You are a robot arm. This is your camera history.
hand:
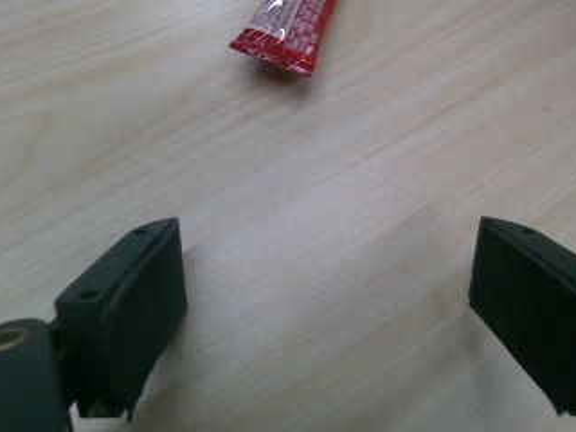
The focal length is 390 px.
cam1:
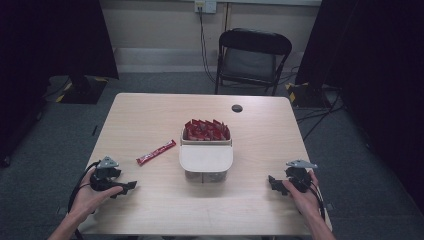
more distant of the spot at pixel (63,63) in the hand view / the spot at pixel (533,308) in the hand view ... The spot at pixel (63,63) in the hand view
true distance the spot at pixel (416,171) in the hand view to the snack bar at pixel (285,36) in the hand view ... 6.0 cm
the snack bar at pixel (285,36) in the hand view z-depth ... 12.4 cm
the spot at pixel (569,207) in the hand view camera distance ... 12.6 cm
